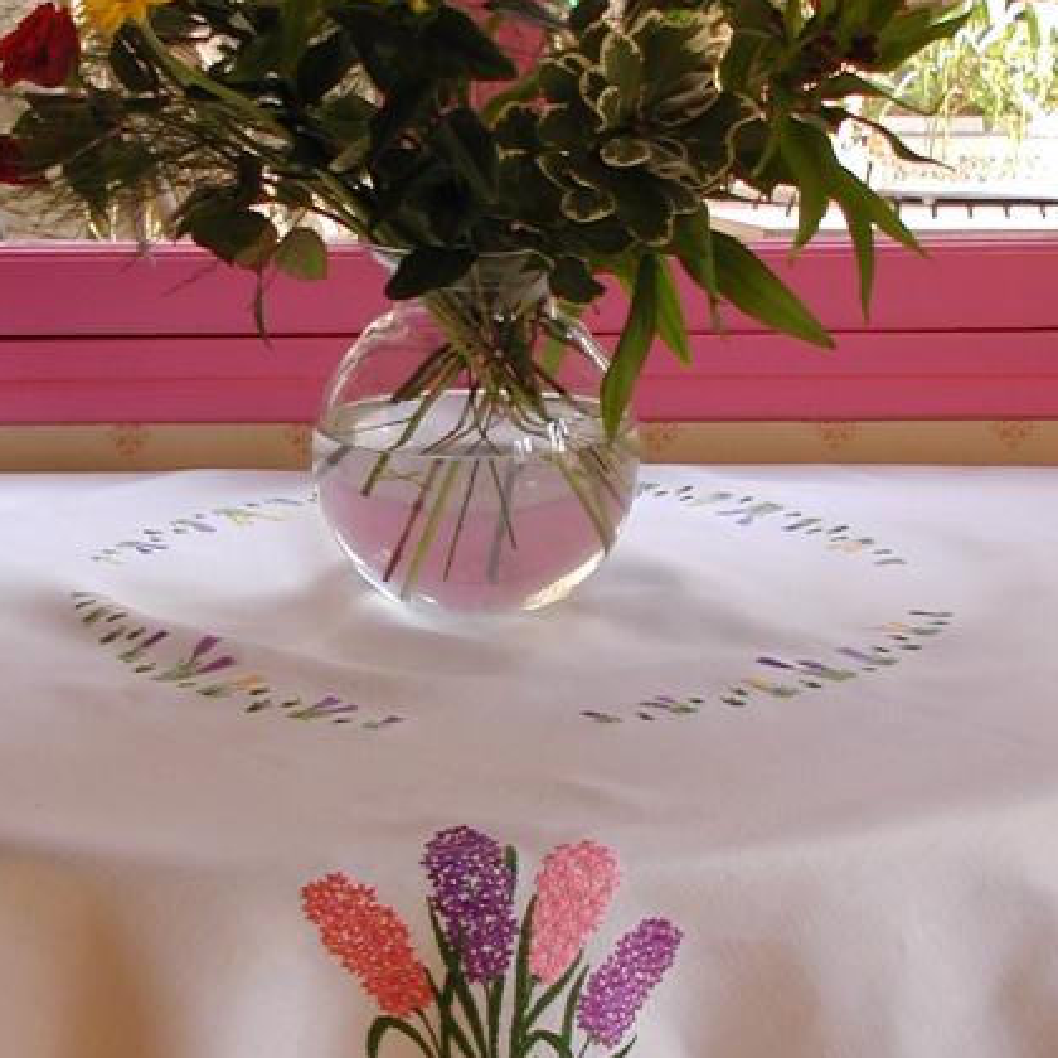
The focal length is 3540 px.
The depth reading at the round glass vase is 1.98 m.
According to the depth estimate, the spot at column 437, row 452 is 1.98 m from the camera.
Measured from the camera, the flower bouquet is 1.85 m away.
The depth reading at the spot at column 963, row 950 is 1.72 m.
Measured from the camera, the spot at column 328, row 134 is 1.89 m away.
